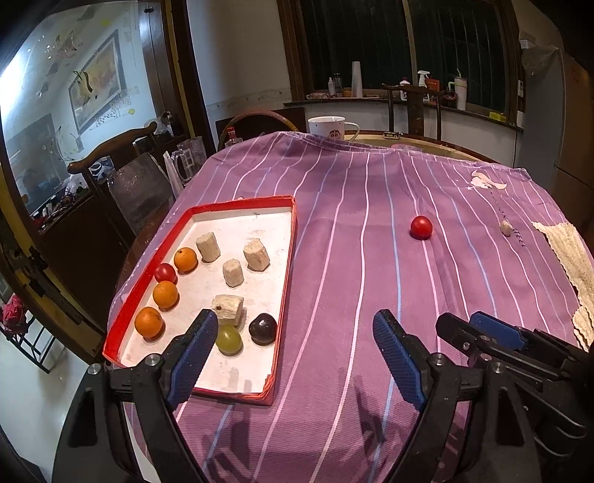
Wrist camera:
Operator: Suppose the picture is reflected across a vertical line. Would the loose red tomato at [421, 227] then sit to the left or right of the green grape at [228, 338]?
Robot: left
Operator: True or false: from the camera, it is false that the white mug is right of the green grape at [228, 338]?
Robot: false
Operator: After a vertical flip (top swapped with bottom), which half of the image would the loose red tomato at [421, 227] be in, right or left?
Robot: right
